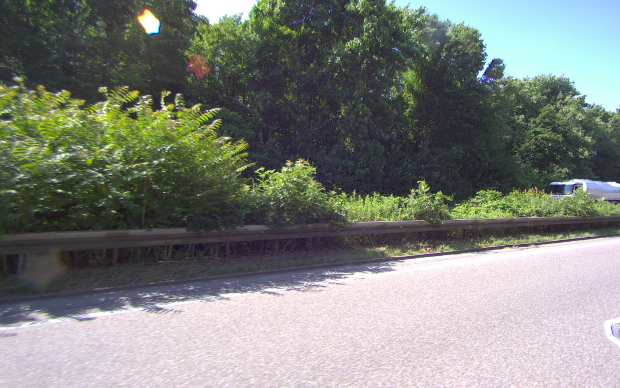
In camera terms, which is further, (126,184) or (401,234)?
(401,234)

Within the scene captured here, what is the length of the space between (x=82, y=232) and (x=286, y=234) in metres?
3.65

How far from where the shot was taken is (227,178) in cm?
625

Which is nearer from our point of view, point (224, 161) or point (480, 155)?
point (224, 161)

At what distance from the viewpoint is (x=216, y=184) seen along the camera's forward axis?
6.35 metres

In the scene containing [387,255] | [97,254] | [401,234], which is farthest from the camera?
[401,234]

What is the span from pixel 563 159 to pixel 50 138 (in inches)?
2425

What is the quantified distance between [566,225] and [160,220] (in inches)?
660

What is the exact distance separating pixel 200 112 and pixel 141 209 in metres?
1.95

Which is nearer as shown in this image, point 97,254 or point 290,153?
point 97,254

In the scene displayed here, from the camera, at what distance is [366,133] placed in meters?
29.8

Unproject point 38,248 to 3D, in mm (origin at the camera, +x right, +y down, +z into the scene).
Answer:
(-4196, 762, 4880)

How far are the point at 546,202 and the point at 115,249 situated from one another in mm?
16904

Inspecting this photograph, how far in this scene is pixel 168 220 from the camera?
19.1ft

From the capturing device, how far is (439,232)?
10.4 meters

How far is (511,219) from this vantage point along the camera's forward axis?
1173 centimetres

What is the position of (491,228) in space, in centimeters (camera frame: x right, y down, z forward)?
(653, 113, 1162)

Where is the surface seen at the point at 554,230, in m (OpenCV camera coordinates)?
(10.19, 1.36, 13.38)

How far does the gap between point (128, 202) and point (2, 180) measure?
1558 millimetres

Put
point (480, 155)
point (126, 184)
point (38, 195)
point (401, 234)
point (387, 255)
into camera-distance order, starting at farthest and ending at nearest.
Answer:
point (480, 155)
point (401, 234)
point (387, 255)
point (126, 184)
point (38, 195)

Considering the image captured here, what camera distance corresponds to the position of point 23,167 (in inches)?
203

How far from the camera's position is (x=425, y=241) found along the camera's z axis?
9.21 metres

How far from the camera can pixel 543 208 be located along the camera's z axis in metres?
13.4
